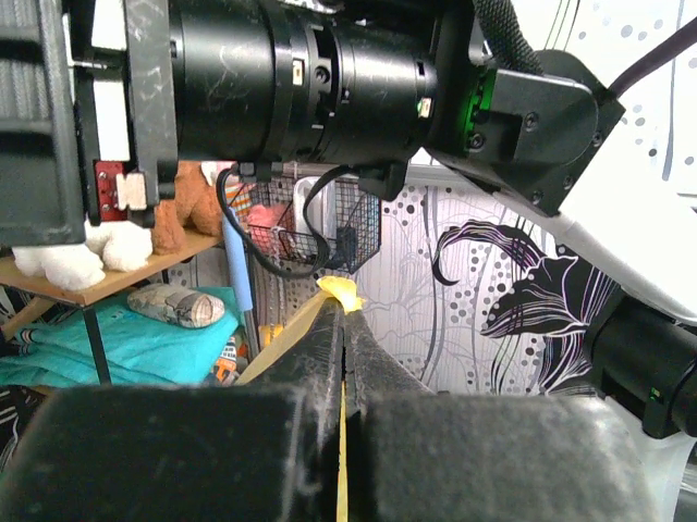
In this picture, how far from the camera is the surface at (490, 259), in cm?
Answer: Roughly 73.1 centimeters.
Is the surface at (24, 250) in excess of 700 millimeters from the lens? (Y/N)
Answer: N
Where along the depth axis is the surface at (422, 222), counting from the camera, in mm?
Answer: 764 millimeters from the camera.
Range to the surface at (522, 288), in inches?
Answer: I'd say 28.5 inches.
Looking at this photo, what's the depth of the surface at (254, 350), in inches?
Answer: The camera is 25.6 inches from the surface at (254, 350).
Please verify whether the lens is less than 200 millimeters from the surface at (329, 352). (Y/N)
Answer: Y
